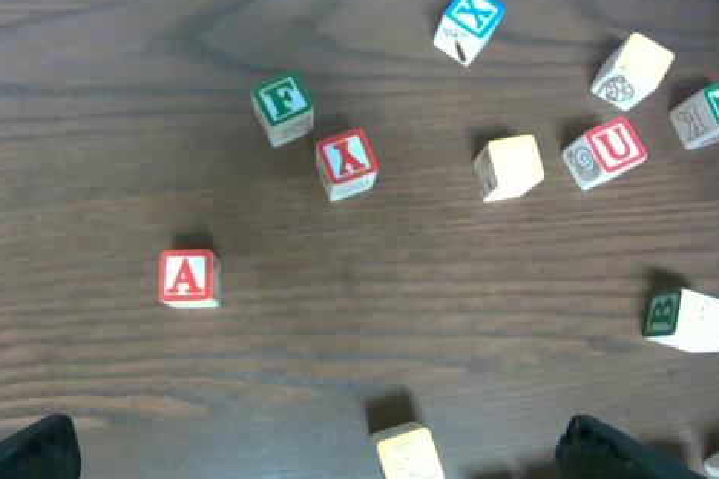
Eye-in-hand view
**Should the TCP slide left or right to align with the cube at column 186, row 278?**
Left.

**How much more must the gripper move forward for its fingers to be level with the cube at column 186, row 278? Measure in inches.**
7.2 in.

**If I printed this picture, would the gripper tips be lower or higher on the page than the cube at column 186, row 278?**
Lower.

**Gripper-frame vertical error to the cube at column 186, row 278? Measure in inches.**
2.3 in down.

